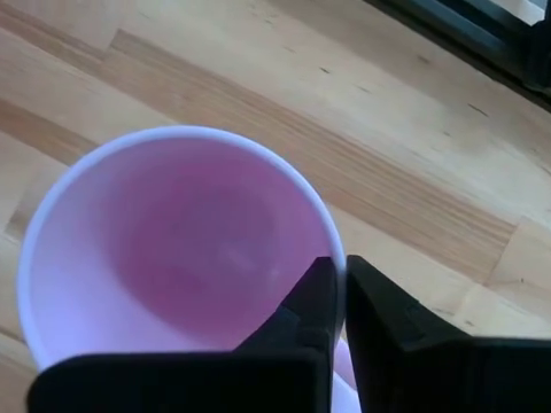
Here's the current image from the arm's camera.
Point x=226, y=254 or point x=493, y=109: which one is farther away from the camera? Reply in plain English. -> That would be point x=493, y=109.
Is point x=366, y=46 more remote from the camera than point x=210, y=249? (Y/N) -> Y
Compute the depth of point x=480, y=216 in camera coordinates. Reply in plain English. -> 7.5 inches, roughly.
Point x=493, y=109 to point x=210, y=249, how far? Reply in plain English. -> Best guess: 6.3 inches.
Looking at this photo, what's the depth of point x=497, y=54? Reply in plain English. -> It's roughly 6.8 inches from the lens.
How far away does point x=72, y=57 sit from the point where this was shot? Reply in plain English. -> Estimated at 7.3 inches.
